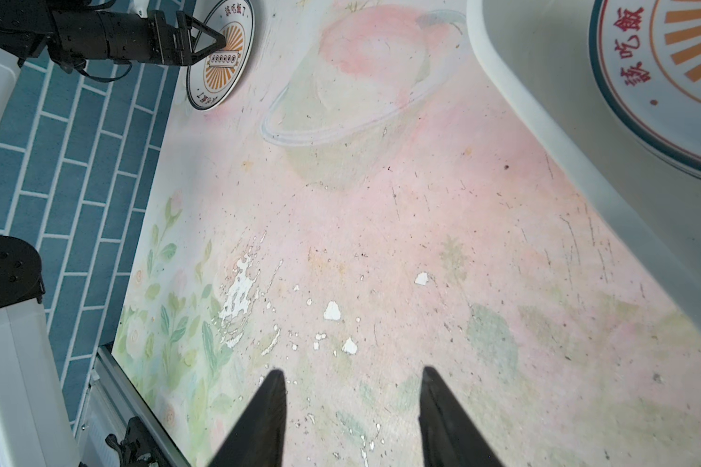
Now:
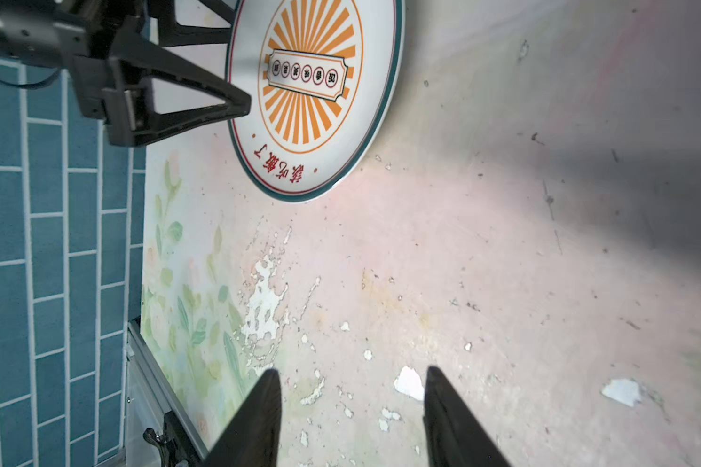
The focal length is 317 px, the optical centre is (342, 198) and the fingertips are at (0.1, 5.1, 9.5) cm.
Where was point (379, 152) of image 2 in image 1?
[321, 179]
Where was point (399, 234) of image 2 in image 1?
[330, 223]
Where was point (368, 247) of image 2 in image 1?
[313, 234]
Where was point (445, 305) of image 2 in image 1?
[351, 258]
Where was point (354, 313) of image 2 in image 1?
[302, 277]
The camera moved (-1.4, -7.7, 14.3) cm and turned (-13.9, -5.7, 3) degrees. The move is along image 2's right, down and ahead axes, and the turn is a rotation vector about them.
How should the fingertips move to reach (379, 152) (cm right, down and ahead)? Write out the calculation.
Same point in image 1: (321, 179)
Lens distortion: small
With the camera's turn undone = (321, 179) rotated by (13.9, 5.7, -3) degrees = (349, 100)
Shift in y = 100 − 152 = -52 px
Pixels from centre = 100 − 198 = -98 px
Depth = (focal length × move down − pixels from centre × move ahead) ÷ shift = (317 × (-7.7) − (-98) × 14.3) ÷ (-52) = (-2440.9 − (-1401.4)) ÷ (-52) = -1039.5 ÷ (-52) = 20.0 cm
Right of the camera ≈ 2.4 cm
Down from the camera ≈ -2.7 cm
From the fingertips = (right, down, depth) − fingertips = (2.4, -2.7, 20.0) − (0.1, 5.1, 9.5) = (2.3, -7.8, 10.5) cm
Would closing now pinch that exact spot? no
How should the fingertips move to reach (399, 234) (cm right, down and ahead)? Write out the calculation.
Same point in image 1: (330, 223)
Lens distortion: small
With the camera's turn undone = (330, 223) rotated by (13.9, 5.7, -3) degrees = (361, 145)
Shift in y = 145 − 234 = -89 px
Pixels from centre = 145 − 198 = -53 px
Depth = (focal length × move down − pixels from centre × move ahead) ÷ shift = (317 × (-7.7) − (-53) × 14.3) ÷ (-89) = (-2440.9 − (-757.9)) ÷ (-89) = -1683 ÷ (-89) = 18.9 cm
Right of the camera = (x − centre x) × depth ÷ focal length = (399 − 342) × 18.9 ÷ 317 = 3.4 cm
Down from the camera = (y − centre y) × depth ÷ focal length = (234 − 198) × 18.9 ÷ 317 = 2.1 cm
From the fingertips = (right, down, depth) − fingertips = (3.4, 2.1, 18.9) − (0.1, 5.1, 9.5) = (3.3, -3.0, 9.4) cm
Would closing now pinch that exact spot? no
